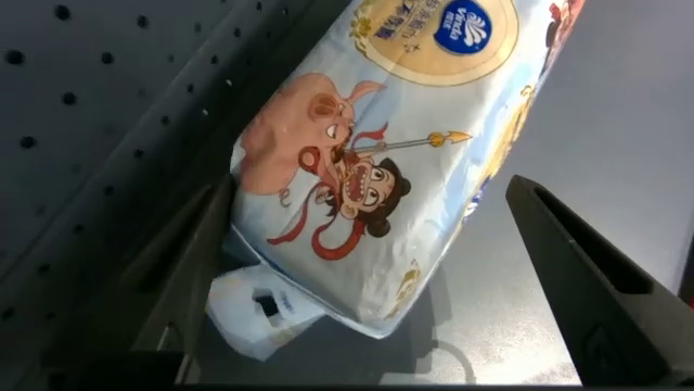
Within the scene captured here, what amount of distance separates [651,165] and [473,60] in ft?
0.52

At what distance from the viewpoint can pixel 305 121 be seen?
0.12 m

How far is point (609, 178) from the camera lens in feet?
0.68

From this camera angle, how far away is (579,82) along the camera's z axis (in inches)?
9.27

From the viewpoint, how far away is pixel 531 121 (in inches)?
9.06

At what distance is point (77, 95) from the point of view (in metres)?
0.17

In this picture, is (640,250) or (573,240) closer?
(573,240)

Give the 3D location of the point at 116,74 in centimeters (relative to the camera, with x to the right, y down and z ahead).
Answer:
(-11.7, -6.5, 18.4)

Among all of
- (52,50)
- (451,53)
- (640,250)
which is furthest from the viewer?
(640,250)

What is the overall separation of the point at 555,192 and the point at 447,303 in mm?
92

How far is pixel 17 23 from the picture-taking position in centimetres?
14.3

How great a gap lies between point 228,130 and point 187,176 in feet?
0.14

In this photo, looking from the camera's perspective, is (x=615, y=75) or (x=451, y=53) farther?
(x=615, y=75)

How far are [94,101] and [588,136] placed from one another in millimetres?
280

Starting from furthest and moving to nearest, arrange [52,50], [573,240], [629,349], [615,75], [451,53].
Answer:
[615,75]
[52,50]
[451,53]
[573,240]
[629,349]

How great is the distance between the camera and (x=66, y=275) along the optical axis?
0.687ft

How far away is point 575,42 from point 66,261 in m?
0.35

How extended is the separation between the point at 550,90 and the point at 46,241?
31.4 cm

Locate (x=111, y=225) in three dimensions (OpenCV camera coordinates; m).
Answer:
(-0.144, 0.015, 0.220)

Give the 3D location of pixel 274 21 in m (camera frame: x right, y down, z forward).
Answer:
(-0.052, -0.134, 0.266)

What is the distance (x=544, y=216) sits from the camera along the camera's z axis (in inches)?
4.10

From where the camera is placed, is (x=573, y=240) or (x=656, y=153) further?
(x=656, y=153)

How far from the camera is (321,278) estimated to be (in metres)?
0.11
